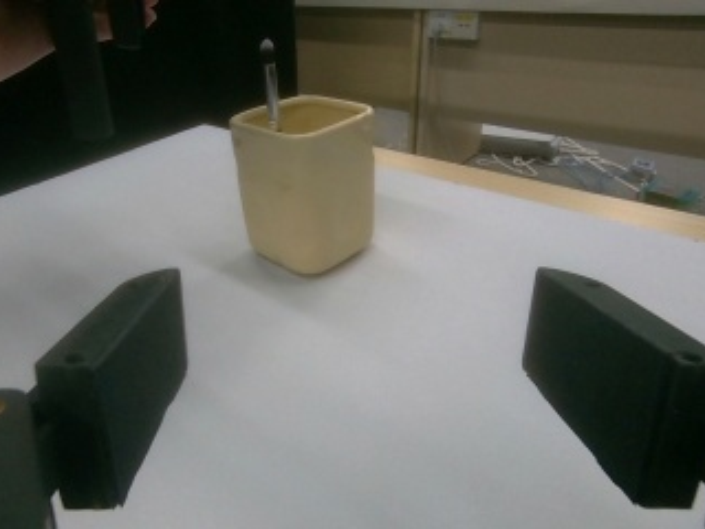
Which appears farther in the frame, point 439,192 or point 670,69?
point 670,69

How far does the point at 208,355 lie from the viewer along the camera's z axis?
0.946ft

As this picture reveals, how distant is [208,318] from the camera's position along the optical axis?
318mm

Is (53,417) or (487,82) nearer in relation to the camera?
(53,417)

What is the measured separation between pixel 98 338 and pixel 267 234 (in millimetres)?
290

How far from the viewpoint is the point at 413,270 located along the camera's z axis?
0.363 m

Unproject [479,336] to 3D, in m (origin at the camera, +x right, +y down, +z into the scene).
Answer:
(0.077, 0.044, 0.303)

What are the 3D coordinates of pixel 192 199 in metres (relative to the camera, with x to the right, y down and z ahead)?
(-0.162, -0.066, 0.472)

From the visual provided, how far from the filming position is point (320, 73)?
1934 mm

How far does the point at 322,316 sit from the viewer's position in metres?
0.320

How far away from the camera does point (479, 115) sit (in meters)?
1.715

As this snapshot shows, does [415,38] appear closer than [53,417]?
No

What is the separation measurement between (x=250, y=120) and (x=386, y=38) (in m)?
1.559

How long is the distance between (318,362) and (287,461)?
67mm

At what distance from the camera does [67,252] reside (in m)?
0.392

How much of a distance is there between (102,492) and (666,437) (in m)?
0.082

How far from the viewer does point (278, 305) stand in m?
0.329
